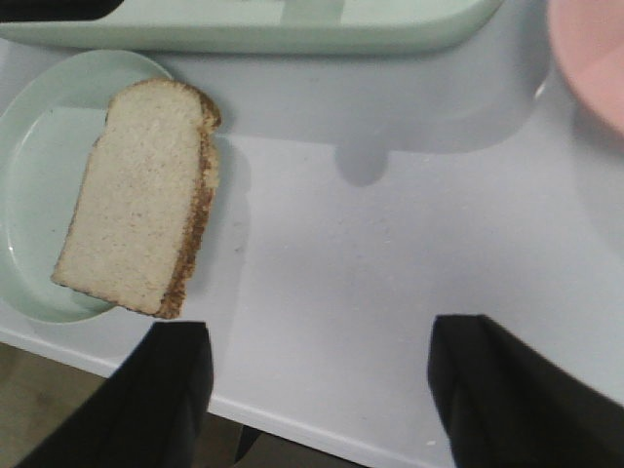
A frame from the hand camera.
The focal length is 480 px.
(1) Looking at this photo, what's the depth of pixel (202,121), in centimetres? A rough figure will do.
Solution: 27
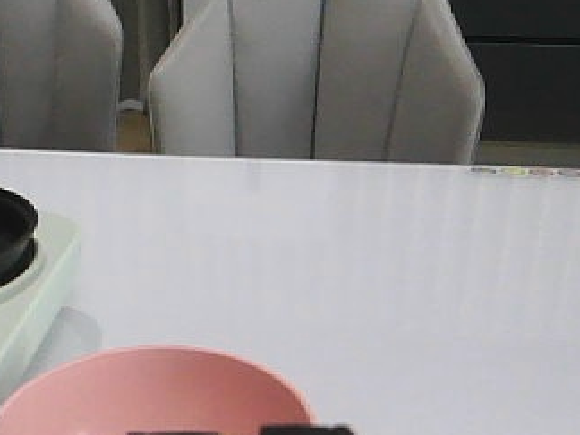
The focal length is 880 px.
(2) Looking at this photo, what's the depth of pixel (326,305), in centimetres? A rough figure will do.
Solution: 60
